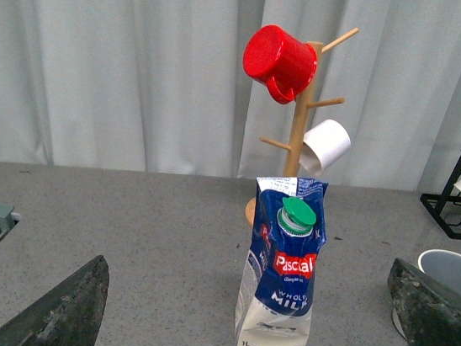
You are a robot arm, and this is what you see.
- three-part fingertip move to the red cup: 6.9 centimeters to the right, then 1.7 centimeters up, then 34.9 centimeters forward
